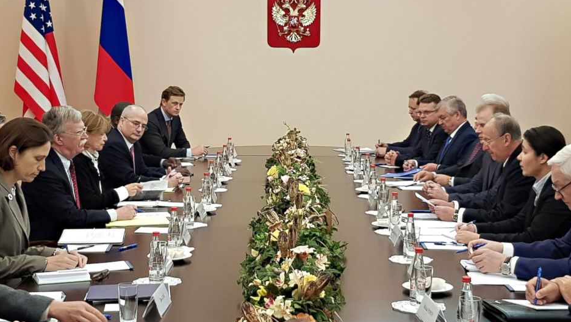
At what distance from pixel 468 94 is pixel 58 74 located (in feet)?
17.1

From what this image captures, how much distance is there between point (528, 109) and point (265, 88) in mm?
3515

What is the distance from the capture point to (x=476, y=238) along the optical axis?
340 cm

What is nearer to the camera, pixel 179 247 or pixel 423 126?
pixel 179 247

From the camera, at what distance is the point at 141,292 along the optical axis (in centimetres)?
253

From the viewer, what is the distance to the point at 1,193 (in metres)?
2.88

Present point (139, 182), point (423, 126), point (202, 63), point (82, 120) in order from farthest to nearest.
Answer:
point (202, 63)
point (423, 126)
point (139, 182)
point (82, 120)

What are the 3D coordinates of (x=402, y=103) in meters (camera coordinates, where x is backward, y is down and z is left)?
(-9.39, -0.77, -1.56)

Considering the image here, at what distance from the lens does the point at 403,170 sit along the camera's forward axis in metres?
6.55

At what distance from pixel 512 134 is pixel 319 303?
2700 millimetres

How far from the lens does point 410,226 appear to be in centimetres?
308

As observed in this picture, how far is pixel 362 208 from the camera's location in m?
4.37

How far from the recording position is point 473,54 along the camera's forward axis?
9.31 meters

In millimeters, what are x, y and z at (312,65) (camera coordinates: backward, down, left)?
(-9341, -1267, -361)

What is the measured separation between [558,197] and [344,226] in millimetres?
1216

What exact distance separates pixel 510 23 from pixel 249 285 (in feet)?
26.2

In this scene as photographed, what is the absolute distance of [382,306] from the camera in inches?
96.4

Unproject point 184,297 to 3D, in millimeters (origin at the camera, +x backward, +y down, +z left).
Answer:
(-2555, 497, 368)

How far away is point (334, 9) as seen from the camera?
9261mm

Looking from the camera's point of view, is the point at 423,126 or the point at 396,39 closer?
the point at 423,126

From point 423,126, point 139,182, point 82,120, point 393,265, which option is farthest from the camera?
point 423,126

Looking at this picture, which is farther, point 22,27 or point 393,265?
point 22,27

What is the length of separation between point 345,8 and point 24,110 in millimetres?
4230
